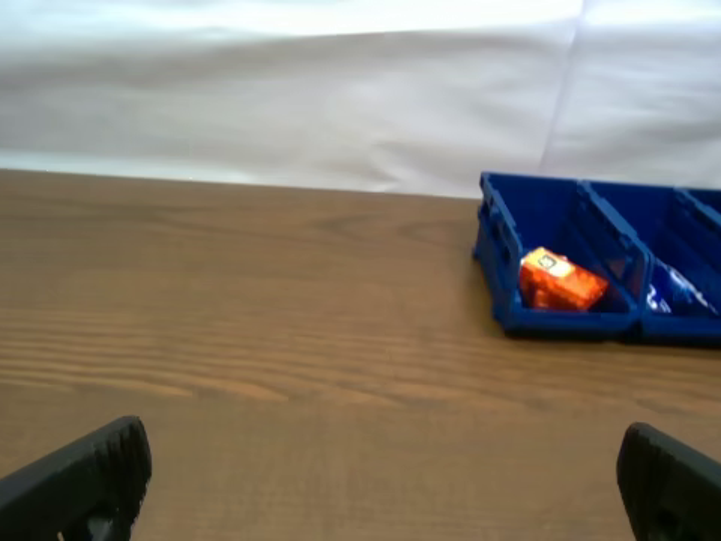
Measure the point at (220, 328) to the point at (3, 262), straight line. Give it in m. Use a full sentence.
The straight-line distance between the point at (220, 328) and the point at (3, 262) is 0.223 m.
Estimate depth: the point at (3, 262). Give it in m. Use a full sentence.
The camera is separated from the point at (3, 262) by 0.437 m.
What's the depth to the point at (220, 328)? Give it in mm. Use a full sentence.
The z-distance from the camera to the point at (220, 328) is 377 mm.
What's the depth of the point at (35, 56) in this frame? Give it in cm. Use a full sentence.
The point at (35, 56) lies at roughly 53.5 cm from the camera.
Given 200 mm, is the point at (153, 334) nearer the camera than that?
No
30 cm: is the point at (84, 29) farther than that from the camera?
Yes
